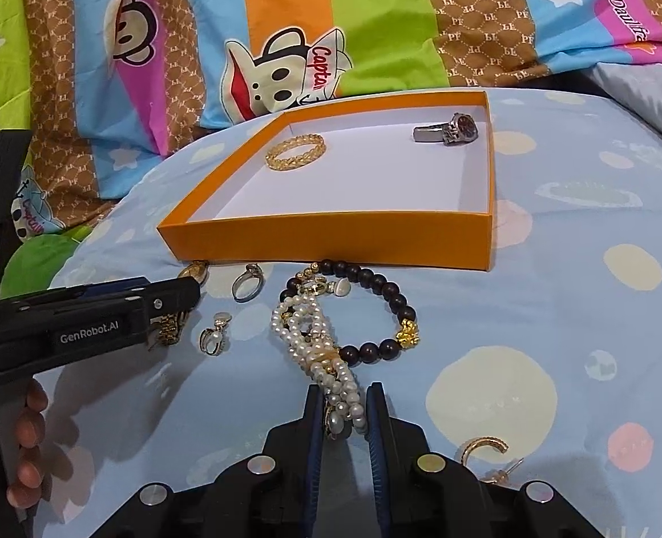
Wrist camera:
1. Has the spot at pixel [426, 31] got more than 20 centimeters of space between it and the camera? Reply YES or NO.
YES.
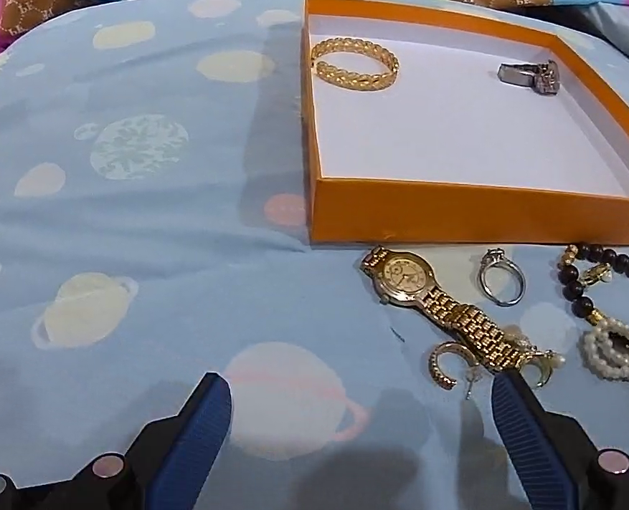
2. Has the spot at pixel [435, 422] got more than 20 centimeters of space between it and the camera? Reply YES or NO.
NO.
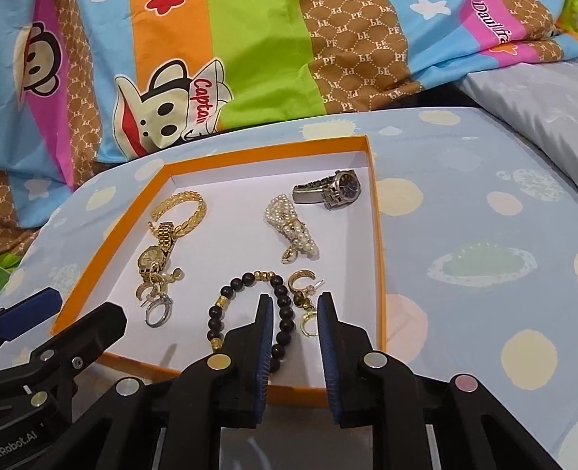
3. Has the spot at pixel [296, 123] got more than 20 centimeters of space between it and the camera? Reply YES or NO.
YES.
